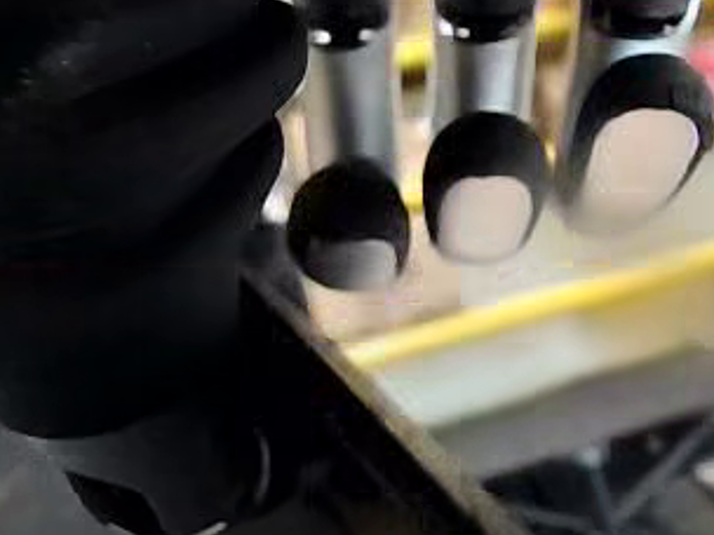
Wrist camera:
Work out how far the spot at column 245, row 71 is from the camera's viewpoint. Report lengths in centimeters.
6.6 centimeters.
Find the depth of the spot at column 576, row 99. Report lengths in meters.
0.128 meters.
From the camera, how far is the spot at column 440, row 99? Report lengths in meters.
0.145 meters.
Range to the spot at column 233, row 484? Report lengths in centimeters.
10.2 centimeters.
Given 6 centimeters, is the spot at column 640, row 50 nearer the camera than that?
No.
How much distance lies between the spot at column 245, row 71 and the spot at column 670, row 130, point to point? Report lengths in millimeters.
87 millimeters.
